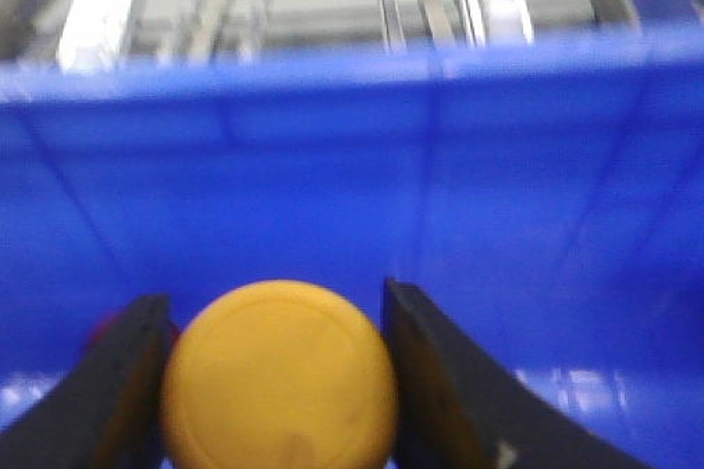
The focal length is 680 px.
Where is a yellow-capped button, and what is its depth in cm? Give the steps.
Position in the image: (281, 388)
Edge pixels: (163, 392), (395, 392)
Apparent size = 395 - 163 = 232 px
Physical size ≈ 3.4 cm
Depth = focal length × physical size / apparent size = 680 × 3.4 / 232 = 10.0 cm
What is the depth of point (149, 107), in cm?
23.3
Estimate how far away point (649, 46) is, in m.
0.215
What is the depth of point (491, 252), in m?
0.302
